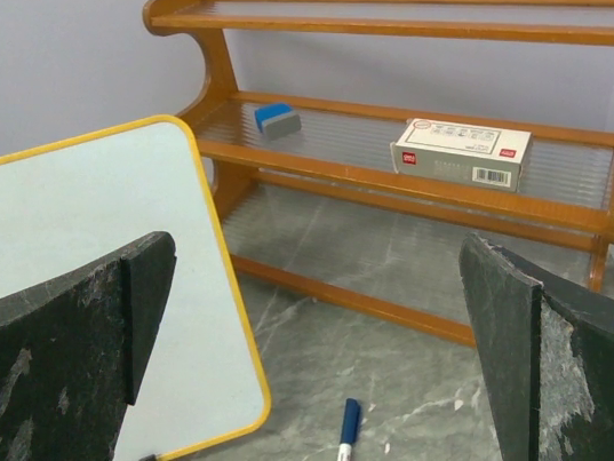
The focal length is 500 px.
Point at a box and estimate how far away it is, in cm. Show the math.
Location: (459, 152)
Endpoints: (396, 141), (521, 162)
Apparent size = √((521 - 396)² + (162 - 141)²) = 127 px
True size ≈ 11.1 cm
Depth = focal length × true size / apparent size = 500 × 11.1 / 127 = 43.7 cm
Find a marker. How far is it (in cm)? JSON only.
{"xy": [351, 418], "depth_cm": 43.8}
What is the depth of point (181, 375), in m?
0.400
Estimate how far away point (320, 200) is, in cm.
71.5
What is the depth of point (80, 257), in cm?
38.4
